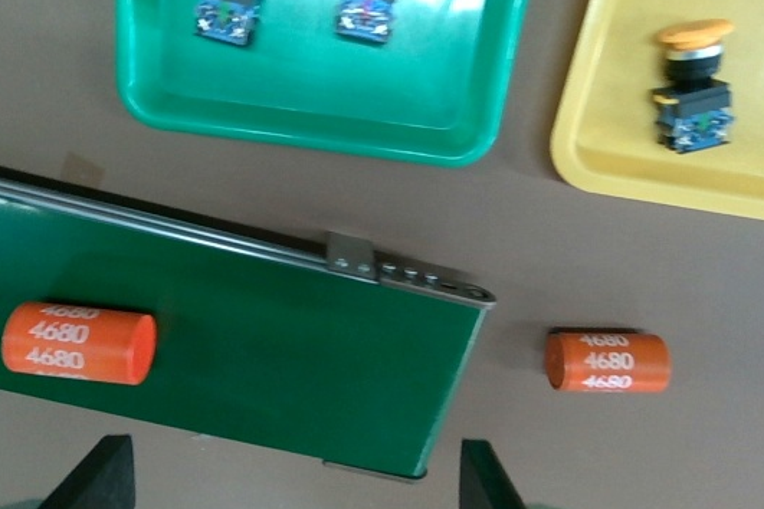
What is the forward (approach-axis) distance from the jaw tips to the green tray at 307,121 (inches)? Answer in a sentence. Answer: The forward offset of the green tray at 307,121 from the gripper's fingertips along the approach axis is 9.2 in.
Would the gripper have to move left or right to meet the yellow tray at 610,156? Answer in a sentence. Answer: To line up with the yellow tray at 610,156, the gripper must shift right.
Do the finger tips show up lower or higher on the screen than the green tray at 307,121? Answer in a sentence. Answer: In the shot, the finger tips appear lower than the green tray at 307,121.
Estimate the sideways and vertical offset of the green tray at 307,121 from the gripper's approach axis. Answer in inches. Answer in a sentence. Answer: To line the gripper up with the green tray at 307,121 in its own frame, it should move 0.3 in to the left and 4.8 in up.
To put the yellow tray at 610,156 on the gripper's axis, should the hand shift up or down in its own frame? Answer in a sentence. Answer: In gripper coordinates, the vertical direction toward the yellow tray at 610,156 is up.
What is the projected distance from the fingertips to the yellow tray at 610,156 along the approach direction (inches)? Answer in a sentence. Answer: In the pointing direction, the distance still to close between the jaws and the yellow tray at 610,156 is 9.5 in.
